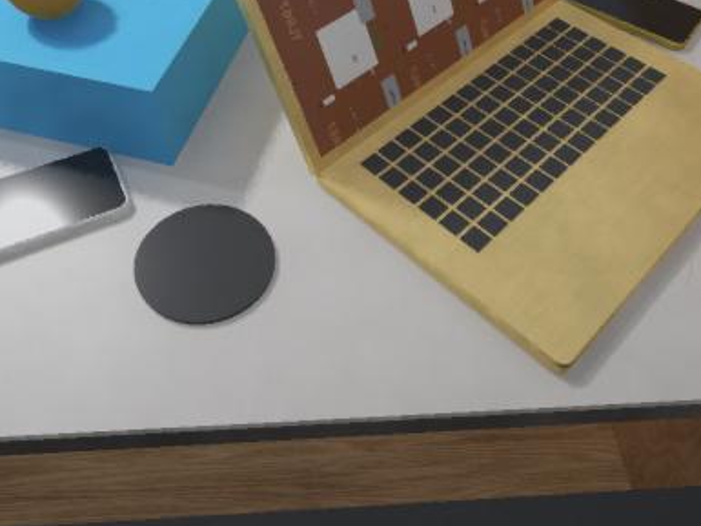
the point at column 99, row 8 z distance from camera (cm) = 57.2
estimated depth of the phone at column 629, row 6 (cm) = 59.5
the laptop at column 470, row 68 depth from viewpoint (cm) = 53.1
